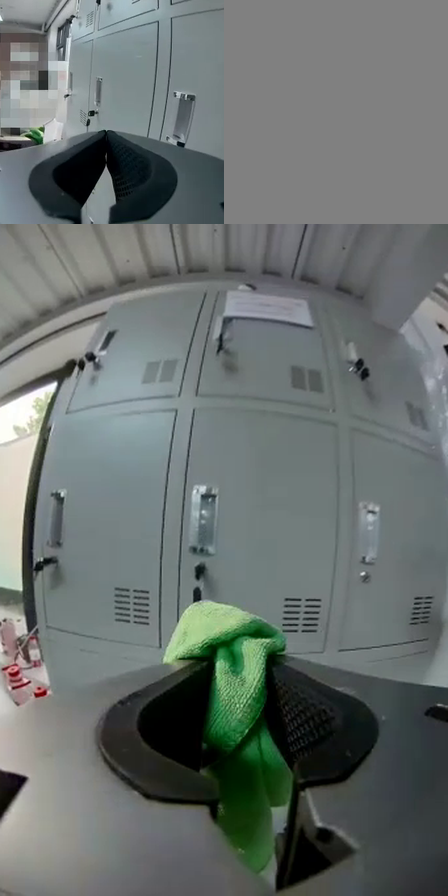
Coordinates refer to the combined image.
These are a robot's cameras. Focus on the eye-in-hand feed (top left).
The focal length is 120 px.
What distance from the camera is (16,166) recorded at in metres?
0.06

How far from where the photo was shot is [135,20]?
0.25 meters

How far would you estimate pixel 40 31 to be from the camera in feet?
10.99

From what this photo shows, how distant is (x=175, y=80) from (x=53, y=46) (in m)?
4.24

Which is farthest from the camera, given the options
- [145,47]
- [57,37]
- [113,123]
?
[57,37]

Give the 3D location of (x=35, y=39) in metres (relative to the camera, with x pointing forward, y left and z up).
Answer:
(3.351, 2.845, 2.460)

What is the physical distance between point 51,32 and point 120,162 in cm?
444.8

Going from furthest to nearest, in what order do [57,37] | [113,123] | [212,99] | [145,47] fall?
[57,37] → [113,123] → [145,47] → [212,99]

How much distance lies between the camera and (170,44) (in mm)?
205

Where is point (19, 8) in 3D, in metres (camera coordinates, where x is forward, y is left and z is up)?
(2.057, 2.711, 2.721)

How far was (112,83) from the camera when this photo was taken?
372mm

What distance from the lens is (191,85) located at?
19.8cm

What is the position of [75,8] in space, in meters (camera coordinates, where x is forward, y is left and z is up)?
(0.532, 0.224, 0.608)

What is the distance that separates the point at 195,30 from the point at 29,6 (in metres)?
4.04

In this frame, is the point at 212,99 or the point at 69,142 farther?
the point at 212,99

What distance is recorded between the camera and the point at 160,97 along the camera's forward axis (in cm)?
25.6

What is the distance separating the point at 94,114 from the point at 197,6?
453 mm

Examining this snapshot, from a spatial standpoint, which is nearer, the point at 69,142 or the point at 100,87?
the point at 69,142

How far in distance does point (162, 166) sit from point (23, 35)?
16.761 ft

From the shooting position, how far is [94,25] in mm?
401

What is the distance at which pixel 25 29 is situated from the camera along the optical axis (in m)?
3.03

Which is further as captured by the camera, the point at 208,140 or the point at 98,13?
the point at 98,13

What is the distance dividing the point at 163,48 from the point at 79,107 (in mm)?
489
